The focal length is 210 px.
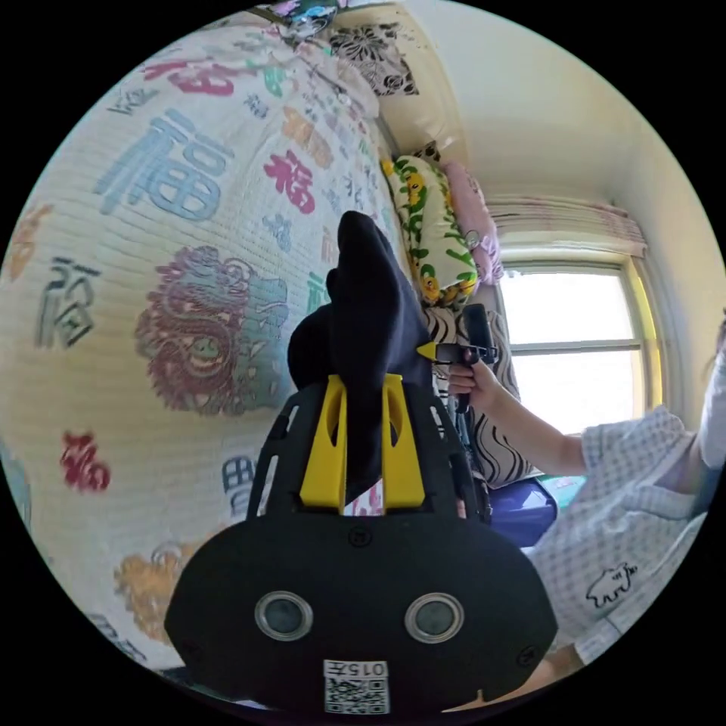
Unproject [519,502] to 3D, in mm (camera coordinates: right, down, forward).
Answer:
(737, 623, 729)

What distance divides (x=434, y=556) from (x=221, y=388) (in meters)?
0.202

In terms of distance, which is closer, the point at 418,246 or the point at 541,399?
the point at 418,246

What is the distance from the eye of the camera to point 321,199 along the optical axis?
12.33 inches

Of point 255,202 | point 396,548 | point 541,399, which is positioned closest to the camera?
point 396,548

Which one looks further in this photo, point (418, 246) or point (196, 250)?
point (418, 246)

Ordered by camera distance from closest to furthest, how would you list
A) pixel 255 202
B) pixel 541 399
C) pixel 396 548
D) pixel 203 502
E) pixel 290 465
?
pixel 396 548 < pixel 290 465 < pixel 203 502 < pixel 255 202 < pixel 541 399

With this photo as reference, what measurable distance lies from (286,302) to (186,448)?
7.79 inches

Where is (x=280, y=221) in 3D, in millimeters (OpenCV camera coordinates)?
(-114, -202, 232)

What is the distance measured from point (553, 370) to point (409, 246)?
141.6 centimetres

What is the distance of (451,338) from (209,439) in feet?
3.870

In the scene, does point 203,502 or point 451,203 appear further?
point 451,203

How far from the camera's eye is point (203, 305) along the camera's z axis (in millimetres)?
154

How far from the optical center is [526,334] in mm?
1360

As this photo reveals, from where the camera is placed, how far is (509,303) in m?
1.390

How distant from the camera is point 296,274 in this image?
0.869 feet

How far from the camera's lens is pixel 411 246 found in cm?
97.1

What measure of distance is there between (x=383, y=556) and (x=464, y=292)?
128.8 cm

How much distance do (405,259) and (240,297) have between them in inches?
36.56

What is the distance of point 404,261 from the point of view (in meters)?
0.890

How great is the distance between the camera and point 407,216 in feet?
2.908

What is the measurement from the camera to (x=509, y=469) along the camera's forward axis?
89.3cm

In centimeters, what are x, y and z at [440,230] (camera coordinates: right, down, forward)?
(37.0, -68.7, 86.8)
